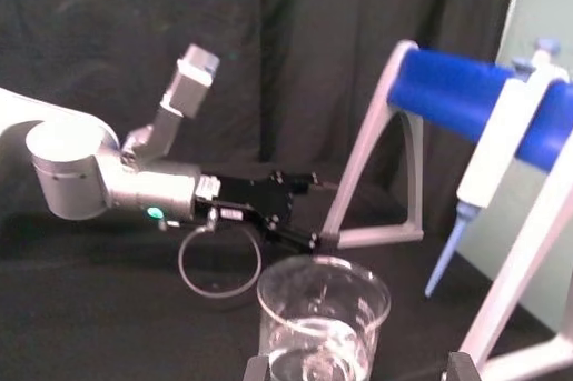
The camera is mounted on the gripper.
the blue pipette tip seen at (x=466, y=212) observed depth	38.3 cm
